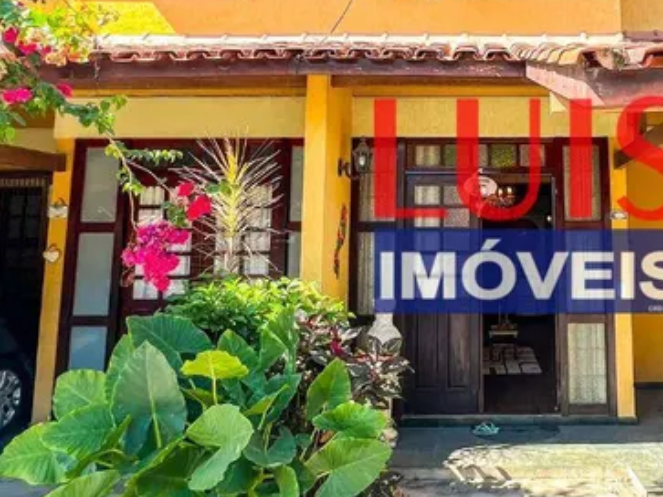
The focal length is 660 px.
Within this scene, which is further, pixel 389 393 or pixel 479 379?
pixel 479 379

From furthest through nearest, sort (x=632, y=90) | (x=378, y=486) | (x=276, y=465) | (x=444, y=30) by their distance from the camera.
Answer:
(x=444, y=30)
(x=378, y=486)
(x=276, y=465)
(x=632, y=90)

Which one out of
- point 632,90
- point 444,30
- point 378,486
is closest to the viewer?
point 632,90

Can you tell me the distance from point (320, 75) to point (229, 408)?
3184mm

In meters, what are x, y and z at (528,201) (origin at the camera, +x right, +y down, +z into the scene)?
(2.33, -0.54, 7.49)

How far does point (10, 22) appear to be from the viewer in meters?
3.90

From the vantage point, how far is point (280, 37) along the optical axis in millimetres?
7476

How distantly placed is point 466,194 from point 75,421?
15.6 feet

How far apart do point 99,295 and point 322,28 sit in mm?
3845

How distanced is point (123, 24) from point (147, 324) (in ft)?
14.9

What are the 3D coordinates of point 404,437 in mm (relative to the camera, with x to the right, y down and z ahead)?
(845, 1941, 7278)

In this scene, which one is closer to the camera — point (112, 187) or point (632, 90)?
point (632, 90)

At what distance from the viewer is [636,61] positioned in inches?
124

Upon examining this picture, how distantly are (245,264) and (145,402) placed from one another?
11.7ft

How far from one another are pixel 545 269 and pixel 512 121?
181 centimetres

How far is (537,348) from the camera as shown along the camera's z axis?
11.9 metres

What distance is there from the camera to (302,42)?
22.0ft

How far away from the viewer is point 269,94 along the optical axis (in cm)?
723

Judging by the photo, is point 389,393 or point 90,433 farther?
point 389,393

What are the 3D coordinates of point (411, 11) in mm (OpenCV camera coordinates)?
(931, -2718, 7319)

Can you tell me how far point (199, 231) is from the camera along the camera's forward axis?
305 inches

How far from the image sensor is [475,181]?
24.6 feet

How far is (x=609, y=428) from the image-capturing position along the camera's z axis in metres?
7.09
